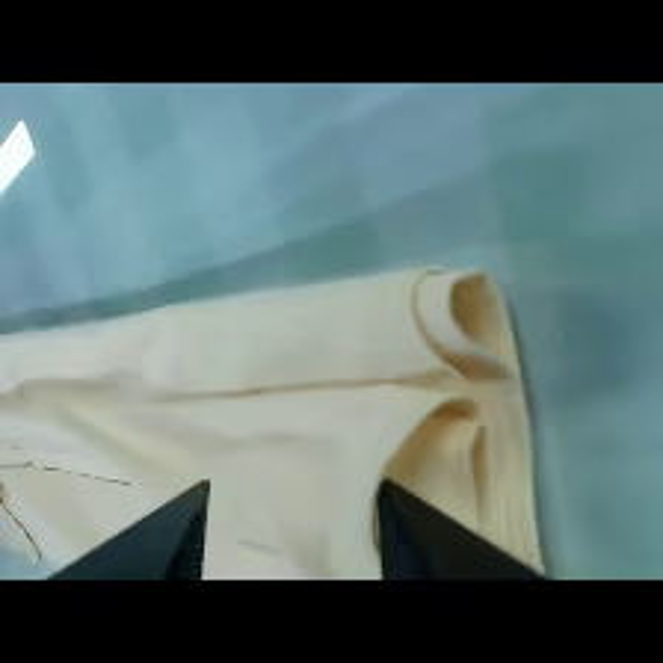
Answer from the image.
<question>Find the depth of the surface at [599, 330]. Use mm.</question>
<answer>Around 161 mm.</answer>
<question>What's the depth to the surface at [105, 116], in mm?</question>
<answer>Around 284 mm.</answer>
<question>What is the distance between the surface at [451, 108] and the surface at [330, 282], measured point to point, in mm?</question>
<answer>Around 71 mm.</answer>
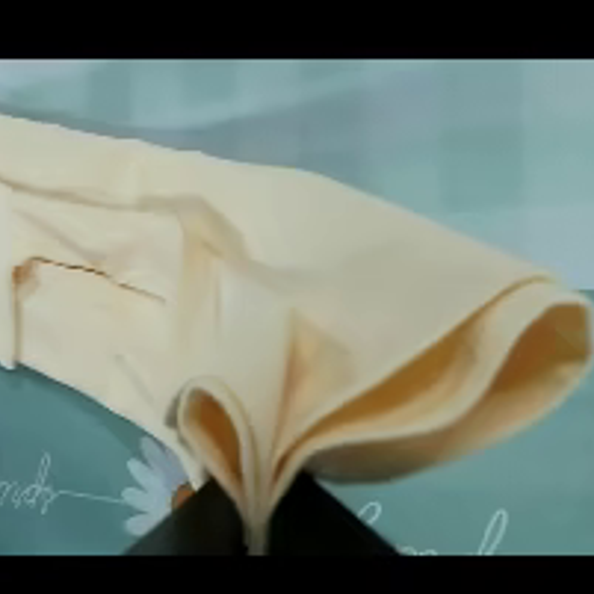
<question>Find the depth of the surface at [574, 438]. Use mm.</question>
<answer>Around 318 mm.</answer>
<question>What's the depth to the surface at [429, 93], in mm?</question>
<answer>Around 352 mm.</answer>
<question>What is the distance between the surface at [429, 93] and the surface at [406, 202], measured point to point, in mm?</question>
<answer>Around 54 mm.</answer>
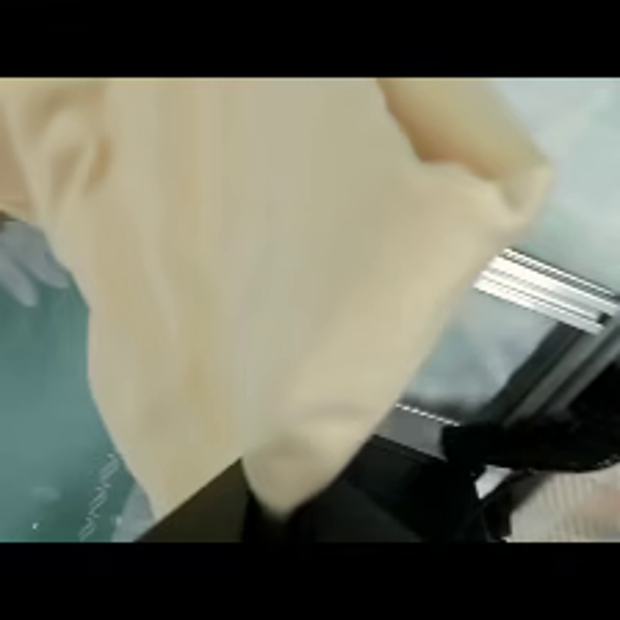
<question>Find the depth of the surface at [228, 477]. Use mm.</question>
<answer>Around 169 mm.</answer>
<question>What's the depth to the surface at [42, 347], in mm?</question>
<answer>Around 405 mm.</answer>
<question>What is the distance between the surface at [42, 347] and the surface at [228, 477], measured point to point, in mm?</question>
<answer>Around 273 mm.</answer>
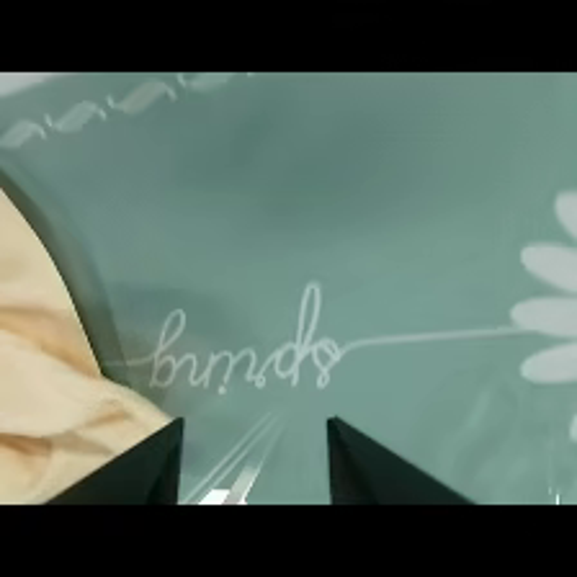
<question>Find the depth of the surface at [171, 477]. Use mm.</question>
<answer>Around 174 mm.</answer>
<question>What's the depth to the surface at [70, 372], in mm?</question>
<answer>Around 295 mm.</answer>
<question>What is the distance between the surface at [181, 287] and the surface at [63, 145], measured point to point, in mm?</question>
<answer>Around 88 mm.</answer>
